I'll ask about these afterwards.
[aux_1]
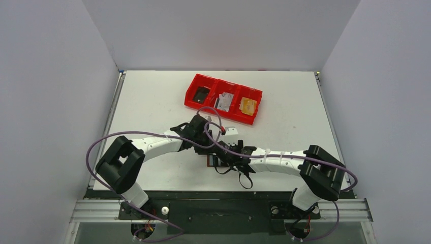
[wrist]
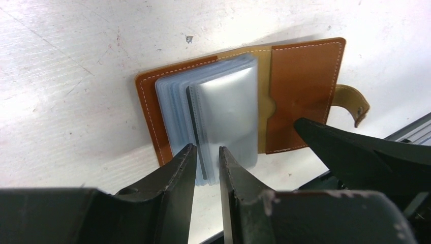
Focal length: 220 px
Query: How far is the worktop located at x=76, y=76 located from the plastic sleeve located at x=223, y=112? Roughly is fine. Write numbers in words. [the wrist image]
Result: Ninety millimetres
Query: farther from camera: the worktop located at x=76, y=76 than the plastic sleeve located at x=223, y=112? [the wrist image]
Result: Nope
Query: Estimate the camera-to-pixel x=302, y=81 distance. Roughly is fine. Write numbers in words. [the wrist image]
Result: One hundred seventy-seven millimetres
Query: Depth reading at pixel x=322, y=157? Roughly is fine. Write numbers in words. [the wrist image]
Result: One hundred eighty-five millimetres
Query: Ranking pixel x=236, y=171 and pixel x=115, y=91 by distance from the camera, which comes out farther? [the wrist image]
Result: Pixel x=115, y=91
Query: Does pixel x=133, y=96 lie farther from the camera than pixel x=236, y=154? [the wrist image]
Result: Nope
